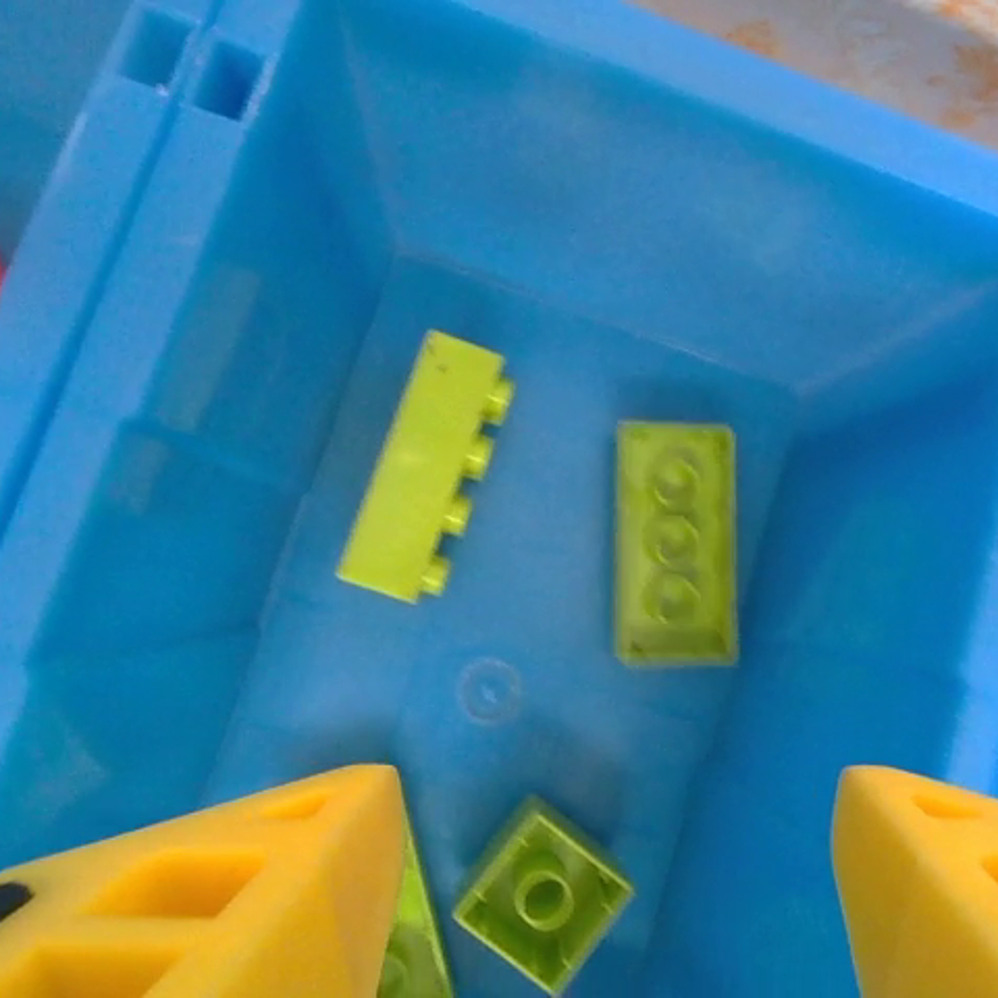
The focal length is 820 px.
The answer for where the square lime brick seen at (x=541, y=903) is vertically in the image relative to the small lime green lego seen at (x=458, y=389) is down.
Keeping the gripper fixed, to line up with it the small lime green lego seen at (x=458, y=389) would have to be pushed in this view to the right.
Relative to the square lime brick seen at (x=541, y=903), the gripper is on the right.
